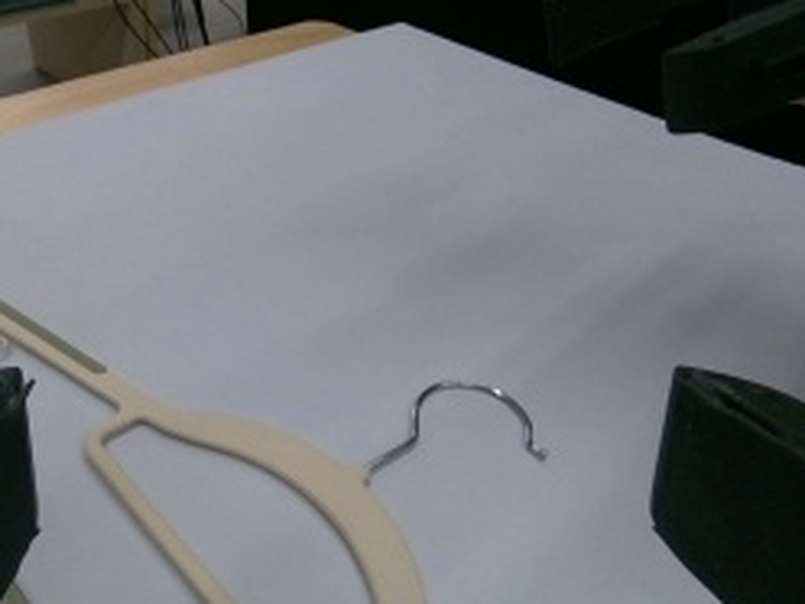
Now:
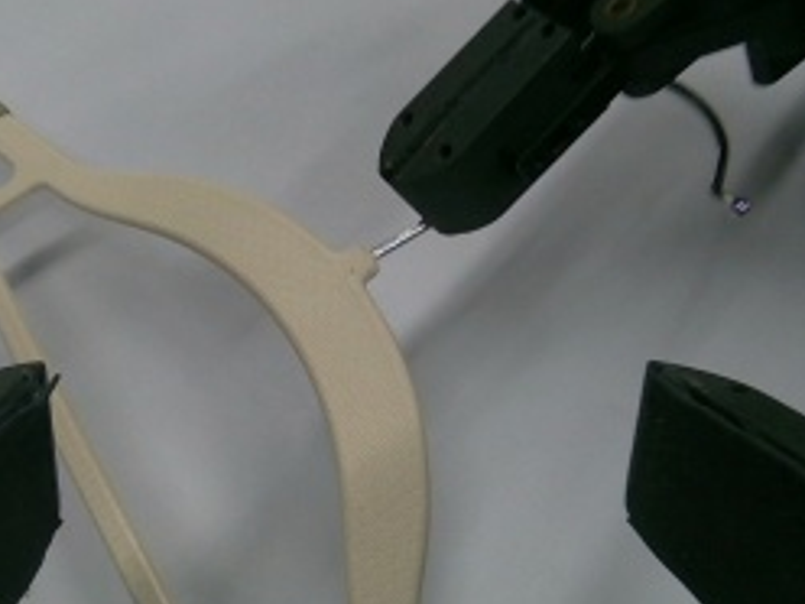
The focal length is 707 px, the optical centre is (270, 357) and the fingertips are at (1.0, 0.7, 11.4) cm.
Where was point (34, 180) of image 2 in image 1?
[135, 415]
